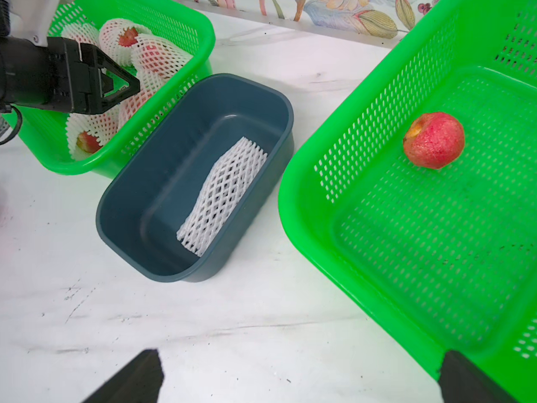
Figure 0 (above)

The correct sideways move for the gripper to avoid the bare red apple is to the left.
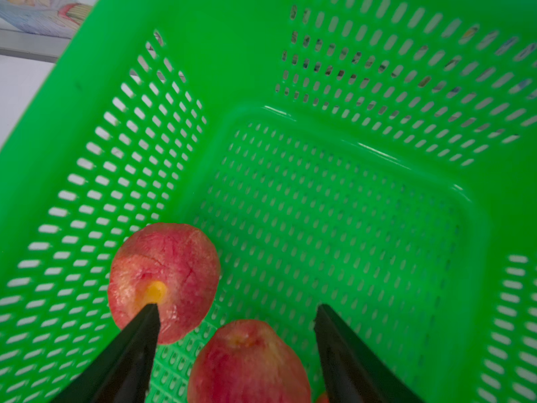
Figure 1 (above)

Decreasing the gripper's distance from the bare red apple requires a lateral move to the left.
